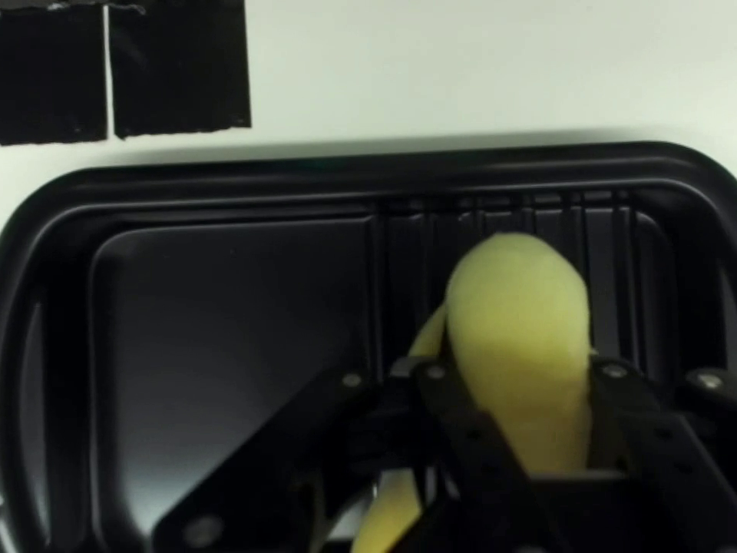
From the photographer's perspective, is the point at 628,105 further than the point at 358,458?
Yes

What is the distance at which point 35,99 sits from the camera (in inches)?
8.09

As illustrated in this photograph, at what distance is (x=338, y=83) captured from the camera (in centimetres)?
20.1

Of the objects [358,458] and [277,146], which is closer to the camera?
[358,458]

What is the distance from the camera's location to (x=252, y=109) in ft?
0.66

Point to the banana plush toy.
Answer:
[518, 300]

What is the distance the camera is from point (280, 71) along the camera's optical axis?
0.20 meters

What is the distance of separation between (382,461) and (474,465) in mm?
36

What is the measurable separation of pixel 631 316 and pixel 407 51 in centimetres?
12.2

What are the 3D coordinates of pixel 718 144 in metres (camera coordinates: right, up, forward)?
(0.123, 0.046, 0.194)

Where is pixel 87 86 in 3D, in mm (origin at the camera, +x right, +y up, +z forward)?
(-100, 68, 205)

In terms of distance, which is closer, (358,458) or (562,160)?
(358,458)

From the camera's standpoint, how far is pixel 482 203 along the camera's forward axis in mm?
189

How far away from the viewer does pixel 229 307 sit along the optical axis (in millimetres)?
199

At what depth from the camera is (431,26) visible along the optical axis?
200 mm

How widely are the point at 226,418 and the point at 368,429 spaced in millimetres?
97

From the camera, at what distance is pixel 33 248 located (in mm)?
176

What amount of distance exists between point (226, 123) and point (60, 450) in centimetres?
12.3
